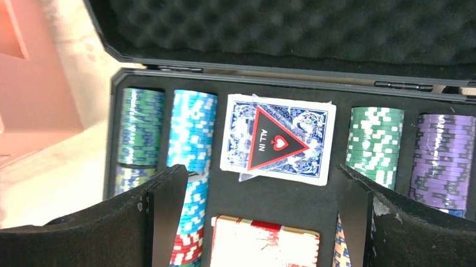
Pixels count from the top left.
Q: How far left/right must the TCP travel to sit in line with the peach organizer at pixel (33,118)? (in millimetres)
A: 231 millimetres to the left
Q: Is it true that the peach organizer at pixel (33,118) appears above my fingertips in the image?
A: yes
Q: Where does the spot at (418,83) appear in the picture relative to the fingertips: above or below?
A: above
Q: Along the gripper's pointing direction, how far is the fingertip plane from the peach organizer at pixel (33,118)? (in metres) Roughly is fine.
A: 0.11 metres
